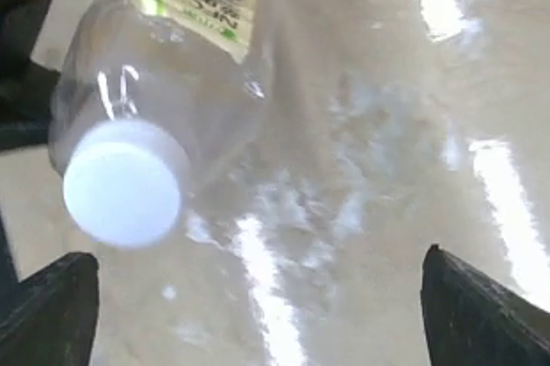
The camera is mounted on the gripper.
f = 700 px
(1) If a crop mistakenly cut the bottle at (164,89) out of the photo, which half was kept, right or left?
Solution: right
(2) Centered and lined up on top of the white cap at (128,171), would the bottle at (164,89) extend past both ends of it?
Solution: yes
(3) Placing a thin print of this photo face down on a lightbox and looking down through the paper, which side would the bottle at (164,89) appear on: left or right?
Solution: right
(4) Could a hand that only just wraps around the white cap at (128,171) manage to wrap around the bottle at (164,89)?
Solution: no
